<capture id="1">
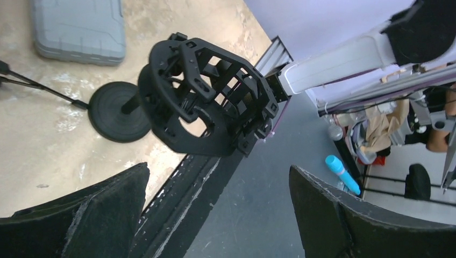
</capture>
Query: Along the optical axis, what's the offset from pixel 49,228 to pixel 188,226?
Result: 37.5 cm
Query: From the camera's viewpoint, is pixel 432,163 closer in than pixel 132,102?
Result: No
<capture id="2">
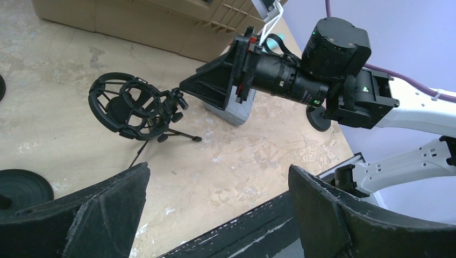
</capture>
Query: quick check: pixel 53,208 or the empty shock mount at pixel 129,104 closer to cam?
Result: Pixel 53,208
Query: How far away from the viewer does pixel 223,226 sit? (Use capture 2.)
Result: 50.4 cm
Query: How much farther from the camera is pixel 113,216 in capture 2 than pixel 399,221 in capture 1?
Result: 3.5 cm
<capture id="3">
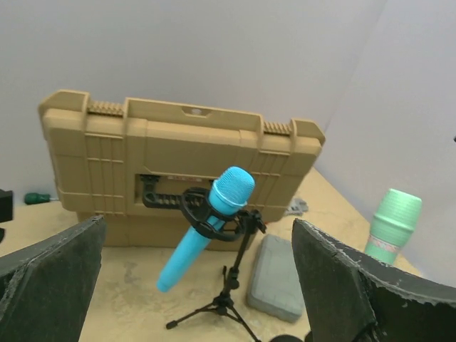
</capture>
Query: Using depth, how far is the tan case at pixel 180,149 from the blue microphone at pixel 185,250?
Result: 14.9 cm
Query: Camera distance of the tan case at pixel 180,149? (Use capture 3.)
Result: 46.2 cm
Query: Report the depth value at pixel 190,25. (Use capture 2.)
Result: 51.4 cm
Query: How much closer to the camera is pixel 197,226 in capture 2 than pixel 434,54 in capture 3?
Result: 32.5 cm
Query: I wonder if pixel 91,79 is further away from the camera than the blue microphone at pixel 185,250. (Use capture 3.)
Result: Yes
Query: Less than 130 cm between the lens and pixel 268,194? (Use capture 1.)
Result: Yes
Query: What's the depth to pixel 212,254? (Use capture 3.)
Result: 76.8 cm
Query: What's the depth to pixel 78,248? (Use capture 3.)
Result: 11.2 cm
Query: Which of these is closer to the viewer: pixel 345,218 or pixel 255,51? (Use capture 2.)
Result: Pixel 345,218
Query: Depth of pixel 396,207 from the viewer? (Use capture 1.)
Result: 217.3 cm
